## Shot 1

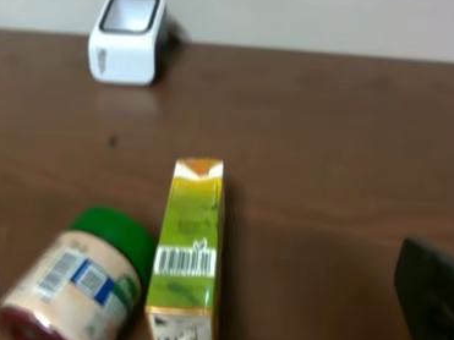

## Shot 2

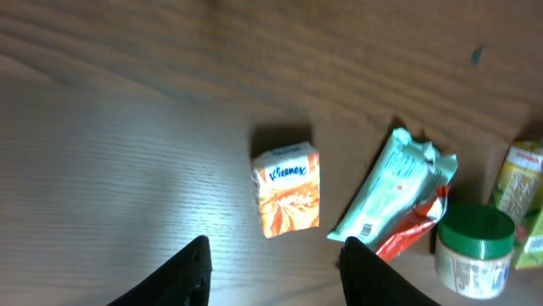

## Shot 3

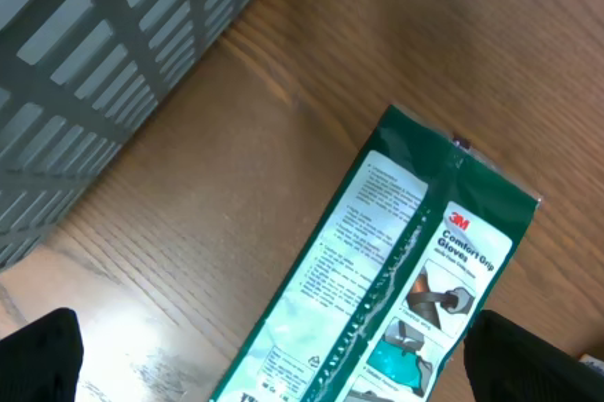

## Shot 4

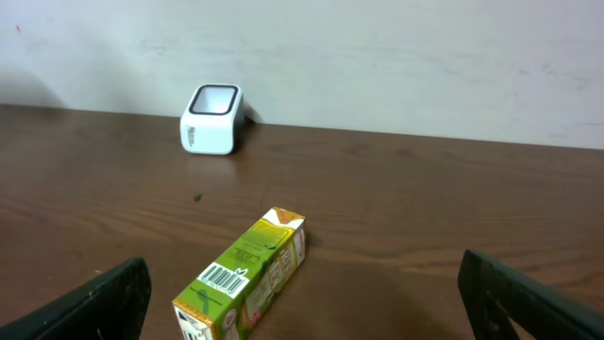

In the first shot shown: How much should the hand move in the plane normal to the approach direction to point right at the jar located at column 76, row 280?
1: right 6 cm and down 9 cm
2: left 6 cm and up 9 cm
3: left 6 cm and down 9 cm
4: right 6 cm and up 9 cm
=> 3: left 6 cm and down 9 cm
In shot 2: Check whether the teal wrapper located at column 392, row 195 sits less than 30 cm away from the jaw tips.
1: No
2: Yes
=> 2: Yes
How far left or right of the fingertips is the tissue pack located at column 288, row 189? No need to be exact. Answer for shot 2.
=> Right 1 cm.
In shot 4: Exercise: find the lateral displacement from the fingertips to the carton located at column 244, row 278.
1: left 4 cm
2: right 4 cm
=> 1: left 4 cm
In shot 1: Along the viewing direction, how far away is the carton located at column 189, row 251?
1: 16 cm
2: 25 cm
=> 2: 25 cm
